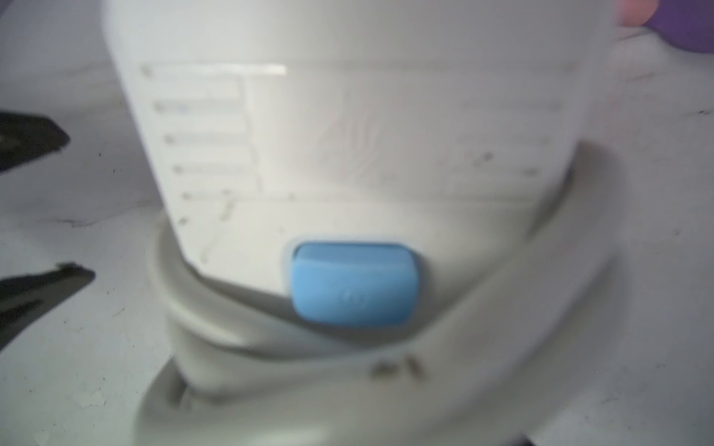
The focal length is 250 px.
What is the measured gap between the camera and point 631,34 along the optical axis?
7.81 inches

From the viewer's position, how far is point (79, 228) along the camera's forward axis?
0.831ft

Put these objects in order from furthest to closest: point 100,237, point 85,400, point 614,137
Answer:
point 100,237 → point 85,400 → point 614,137

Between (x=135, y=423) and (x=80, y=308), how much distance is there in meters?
0.121

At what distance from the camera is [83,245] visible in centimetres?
24.8

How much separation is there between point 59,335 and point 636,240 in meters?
0.467

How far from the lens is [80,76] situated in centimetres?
31.3

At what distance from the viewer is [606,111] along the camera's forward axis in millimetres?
188

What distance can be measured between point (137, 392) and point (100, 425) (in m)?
0.038

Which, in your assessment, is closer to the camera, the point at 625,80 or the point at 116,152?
the point at 625,80

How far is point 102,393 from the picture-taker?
0.207m

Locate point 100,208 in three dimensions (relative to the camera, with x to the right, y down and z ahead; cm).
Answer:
(-25.6, -0.8, 25.4)

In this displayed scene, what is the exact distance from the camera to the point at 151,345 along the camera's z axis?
0.686 feet

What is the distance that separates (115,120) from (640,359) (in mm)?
496

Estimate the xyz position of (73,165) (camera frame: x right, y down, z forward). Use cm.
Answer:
(-30.9, -5.3, 27.7)

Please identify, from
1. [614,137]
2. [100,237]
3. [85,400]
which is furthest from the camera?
[100,237]

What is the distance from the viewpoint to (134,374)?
206 millimetres

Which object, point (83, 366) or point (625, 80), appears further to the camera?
point (83, 366)

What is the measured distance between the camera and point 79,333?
0.225 meters

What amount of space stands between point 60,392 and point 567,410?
1.268 ft

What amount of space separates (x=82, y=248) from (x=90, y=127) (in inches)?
5.34

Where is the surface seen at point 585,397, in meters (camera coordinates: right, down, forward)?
(0.141, 0.102, 0.151)
